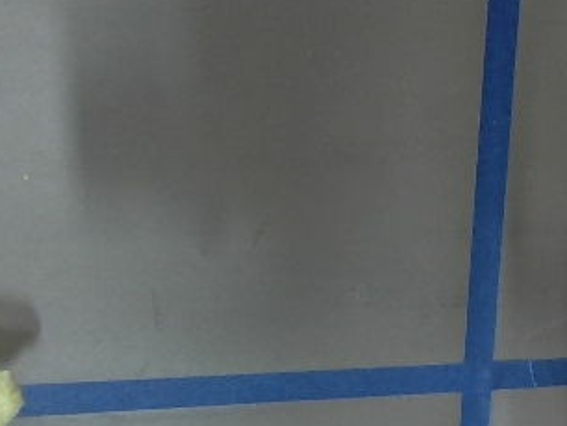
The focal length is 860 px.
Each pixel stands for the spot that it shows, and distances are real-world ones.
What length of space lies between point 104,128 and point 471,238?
112mm

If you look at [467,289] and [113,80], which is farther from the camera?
[467,289]

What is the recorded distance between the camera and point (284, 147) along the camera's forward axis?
24.4 cm

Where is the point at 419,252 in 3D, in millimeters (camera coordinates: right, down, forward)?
(41, 12, 258)

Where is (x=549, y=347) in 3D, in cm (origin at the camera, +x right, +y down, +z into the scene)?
(8.5, 4.3, 27.3)

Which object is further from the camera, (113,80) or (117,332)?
(117,332)

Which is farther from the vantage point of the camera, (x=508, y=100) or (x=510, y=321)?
(x=510, y=321)

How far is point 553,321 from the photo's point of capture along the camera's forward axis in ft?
0.887

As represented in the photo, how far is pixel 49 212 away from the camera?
24.2cm

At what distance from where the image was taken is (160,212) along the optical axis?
24.6cm

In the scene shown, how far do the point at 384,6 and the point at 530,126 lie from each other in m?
0.058

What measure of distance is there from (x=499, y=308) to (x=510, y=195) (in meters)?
0.037

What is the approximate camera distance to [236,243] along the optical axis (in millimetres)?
251

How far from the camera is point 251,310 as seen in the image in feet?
0.843

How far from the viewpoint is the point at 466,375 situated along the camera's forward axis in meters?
0.272

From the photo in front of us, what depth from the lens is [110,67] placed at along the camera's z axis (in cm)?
23.3

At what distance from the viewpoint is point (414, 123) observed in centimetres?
24.6

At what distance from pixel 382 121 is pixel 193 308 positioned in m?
0.077

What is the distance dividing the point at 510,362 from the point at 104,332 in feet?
0.410

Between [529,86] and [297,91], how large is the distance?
2.72 inches

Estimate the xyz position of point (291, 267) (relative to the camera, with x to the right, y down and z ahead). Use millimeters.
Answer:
(3, 16, 255)
